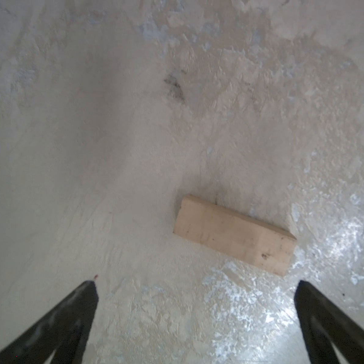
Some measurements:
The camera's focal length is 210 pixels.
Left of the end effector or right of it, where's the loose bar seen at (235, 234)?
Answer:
right
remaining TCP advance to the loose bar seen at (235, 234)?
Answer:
40 mm
